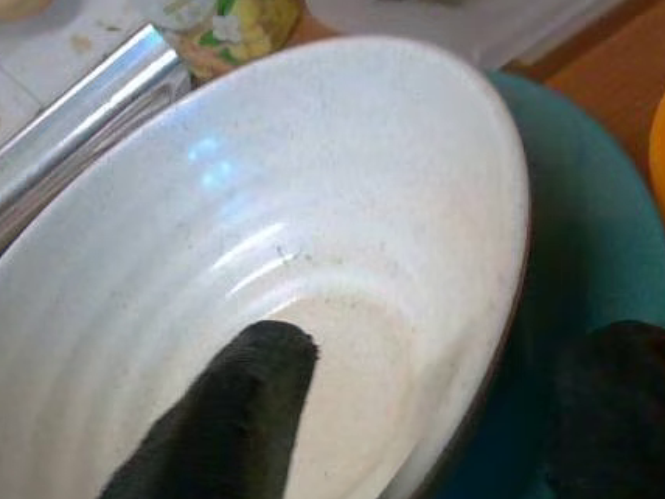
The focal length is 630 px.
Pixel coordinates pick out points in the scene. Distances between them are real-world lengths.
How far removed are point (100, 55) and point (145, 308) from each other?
0.392 meters

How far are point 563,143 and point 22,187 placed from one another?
49.1 centimetres

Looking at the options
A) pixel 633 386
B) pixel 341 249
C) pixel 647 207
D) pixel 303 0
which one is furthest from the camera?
pixel 303 0

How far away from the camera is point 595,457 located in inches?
2.95

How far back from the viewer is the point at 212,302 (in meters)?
0.205

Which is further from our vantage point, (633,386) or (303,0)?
(303,0)

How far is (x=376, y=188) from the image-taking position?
17.4cm

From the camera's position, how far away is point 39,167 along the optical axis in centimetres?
53.1

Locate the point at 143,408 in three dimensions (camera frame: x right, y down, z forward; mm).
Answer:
(-58, 49, 196)

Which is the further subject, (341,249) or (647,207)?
(341,249)

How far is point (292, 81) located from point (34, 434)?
0.124 metres

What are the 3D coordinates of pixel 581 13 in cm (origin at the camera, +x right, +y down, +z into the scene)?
(9.2, -8.7, 22.7)

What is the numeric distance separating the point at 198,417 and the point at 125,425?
0.132 metres

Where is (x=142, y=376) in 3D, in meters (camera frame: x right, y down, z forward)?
(-0.060, 0.040, 0.199)

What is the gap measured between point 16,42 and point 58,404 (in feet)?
1.384

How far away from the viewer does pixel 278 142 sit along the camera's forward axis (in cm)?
19.1

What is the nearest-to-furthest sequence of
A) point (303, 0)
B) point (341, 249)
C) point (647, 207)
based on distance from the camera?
1. point (647, 207)
2. point (341, 249)
3. point (303, 0)

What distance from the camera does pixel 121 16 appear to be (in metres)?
0.516

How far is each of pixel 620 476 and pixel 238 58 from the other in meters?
0.381

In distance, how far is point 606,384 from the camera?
0.255ft

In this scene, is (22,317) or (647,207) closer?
(647,207)

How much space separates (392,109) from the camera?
0.524 ft

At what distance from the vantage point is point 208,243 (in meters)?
0.205
